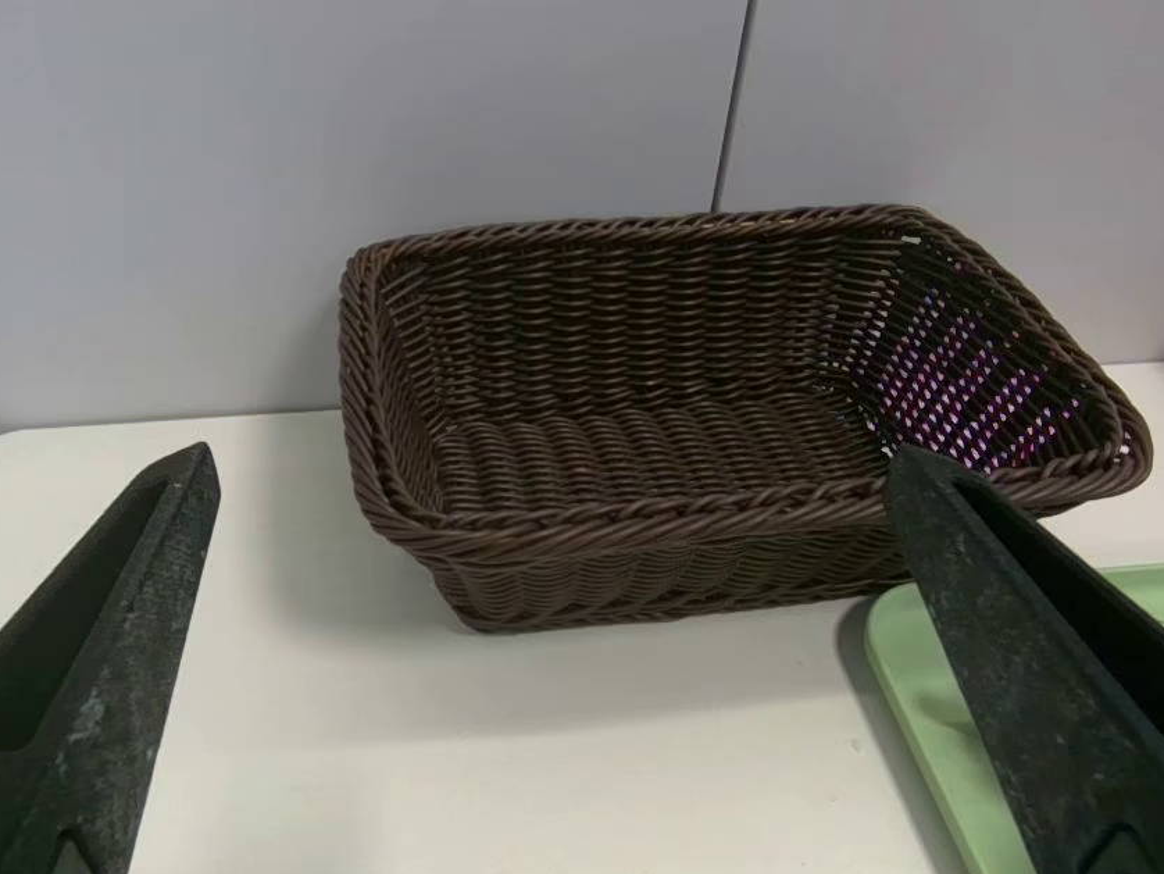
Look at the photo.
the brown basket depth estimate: 479mm.
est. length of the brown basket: 300mm.
